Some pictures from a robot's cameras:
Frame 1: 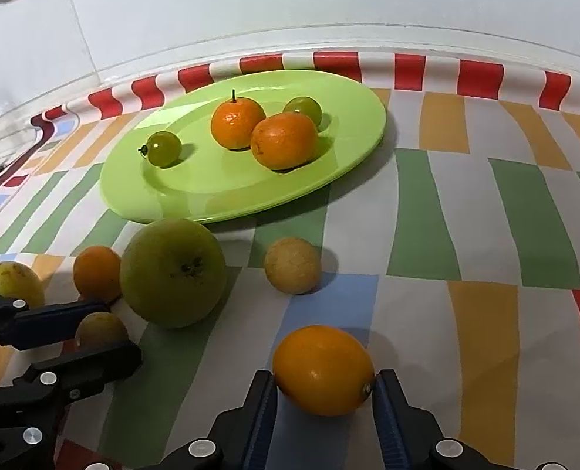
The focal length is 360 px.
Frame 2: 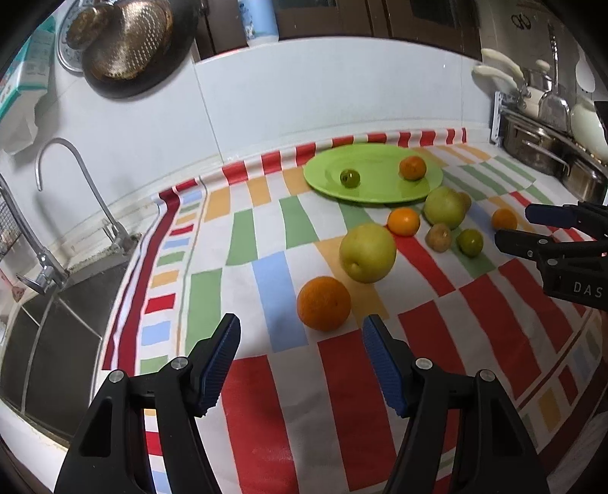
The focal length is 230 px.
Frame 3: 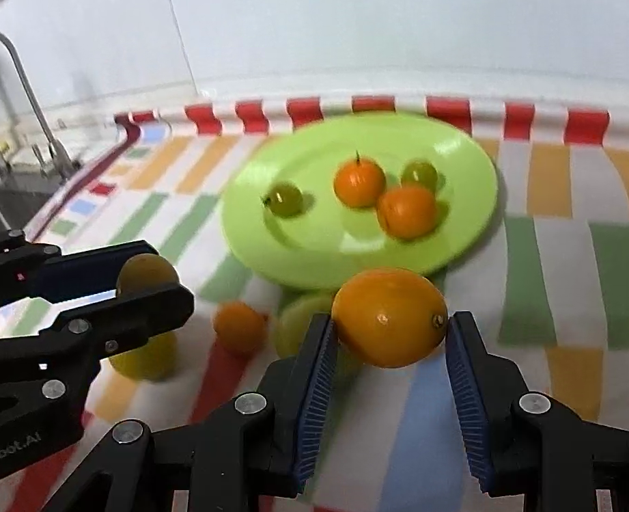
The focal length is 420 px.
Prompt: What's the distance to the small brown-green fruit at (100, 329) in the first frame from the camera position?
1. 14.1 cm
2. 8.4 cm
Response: 1

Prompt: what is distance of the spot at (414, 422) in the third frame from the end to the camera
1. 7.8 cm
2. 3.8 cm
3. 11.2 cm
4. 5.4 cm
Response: 1

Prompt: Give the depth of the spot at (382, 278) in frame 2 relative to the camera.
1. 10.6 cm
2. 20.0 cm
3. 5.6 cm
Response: 2

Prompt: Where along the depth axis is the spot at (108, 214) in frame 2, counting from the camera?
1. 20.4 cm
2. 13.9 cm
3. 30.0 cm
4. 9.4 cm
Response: 3

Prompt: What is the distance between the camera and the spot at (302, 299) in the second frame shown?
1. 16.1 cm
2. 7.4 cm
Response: 1

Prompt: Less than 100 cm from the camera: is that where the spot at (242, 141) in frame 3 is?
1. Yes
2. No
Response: 1

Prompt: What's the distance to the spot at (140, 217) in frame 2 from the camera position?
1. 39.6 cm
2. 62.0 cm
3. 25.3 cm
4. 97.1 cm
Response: 1

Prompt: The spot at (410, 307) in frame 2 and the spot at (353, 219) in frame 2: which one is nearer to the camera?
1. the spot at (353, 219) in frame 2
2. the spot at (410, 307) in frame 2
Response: 2

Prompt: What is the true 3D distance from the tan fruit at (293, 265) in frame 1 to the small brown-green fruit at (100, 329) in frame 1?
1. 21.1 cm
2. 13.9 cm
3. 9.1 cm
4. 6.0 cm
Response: 3

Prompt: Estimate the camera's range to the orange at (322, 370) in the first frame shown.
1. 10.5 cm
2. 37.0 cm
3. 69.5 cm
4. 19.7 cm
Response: 1

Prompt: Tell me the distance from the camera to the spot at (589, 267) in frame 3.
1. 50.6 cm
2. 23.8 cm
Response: 2

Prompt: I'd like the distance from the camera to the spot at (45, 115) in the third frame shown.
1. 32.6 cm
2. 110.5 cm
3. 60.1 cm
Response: 3

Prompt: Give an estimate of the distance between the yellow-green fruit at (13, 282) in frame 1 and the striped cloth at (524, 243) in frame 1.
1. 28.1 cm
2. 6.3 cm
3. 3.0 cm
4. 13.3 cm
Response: 1

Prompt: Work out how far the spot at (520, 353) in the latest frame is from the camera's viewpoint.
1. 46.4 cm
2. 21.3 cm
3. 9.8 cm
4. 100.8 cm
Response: 2

